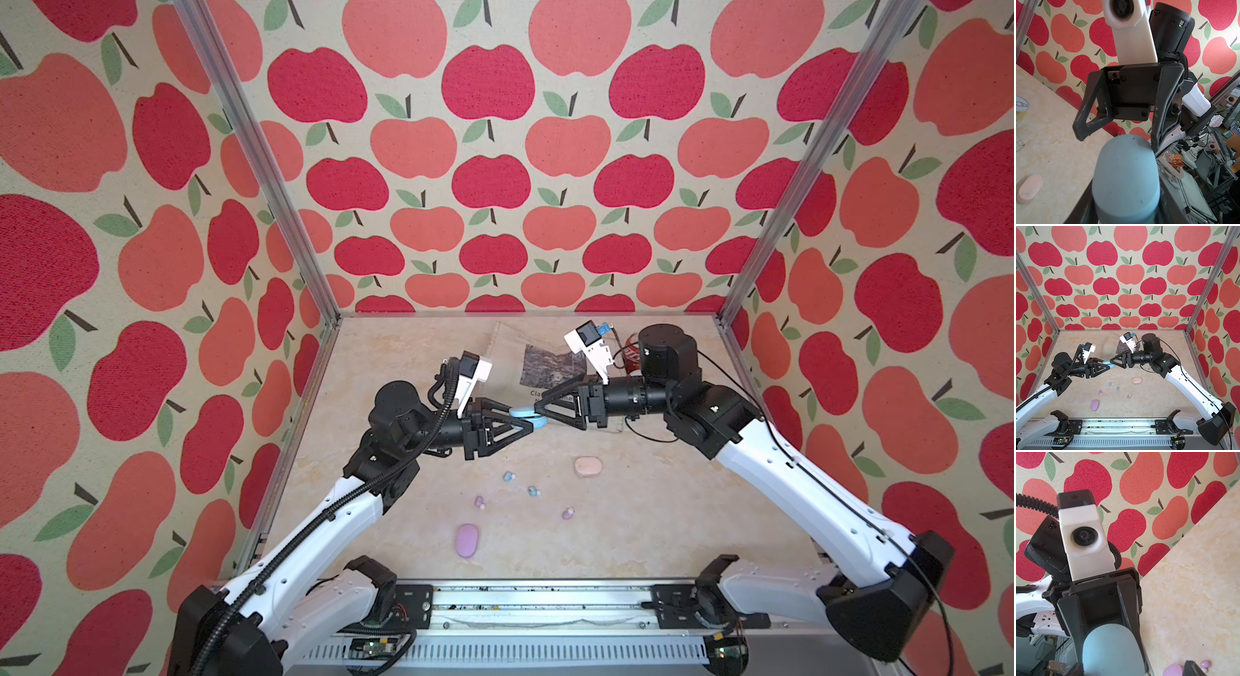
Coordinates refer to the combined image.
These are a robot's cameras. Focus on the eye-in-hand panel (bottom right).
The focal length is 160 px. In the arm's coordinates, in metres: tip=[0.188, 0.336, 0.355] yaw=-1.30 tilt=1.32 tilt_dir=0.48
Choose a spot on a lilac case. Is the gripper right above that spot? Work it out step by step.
Lilac case: at (1173, 675)
Where the gripper would land: (1133, 671)
Gap right in the picture ≈ -0.136 m (as if seen from straight overhead; perspective puts the point's pixel right of the landing spot)
Gap up in the picture ≈ 0.094 m (as if seen from straight overhead; perspective puts the point's pixel below the landing spot)
Picture right, in the arm's axes = (cos(yaw), sin(yaw)) = (cos(-1.30), sin(-1.30)) = (0.267, -0.964)
Picture up, in the arm's axes = (-sin(yaw), cos(yaw)) = (0.964, 0.267)
Move = gap right × picture right + gap up × picture up = -0.136 × (0.267, -0.964) + 0.094 × (0.964, 0.267) = (0.054, 0.156) m
Target = tip + move = (0.188, 0.336) + (0.054, 0.156) = (0.242, 0.492) m
Distance to move = √(0.054² + 0.156²) = 0.165 m
Lined up (within 0.02 m)? 0.165 ≥ 0.02, so no
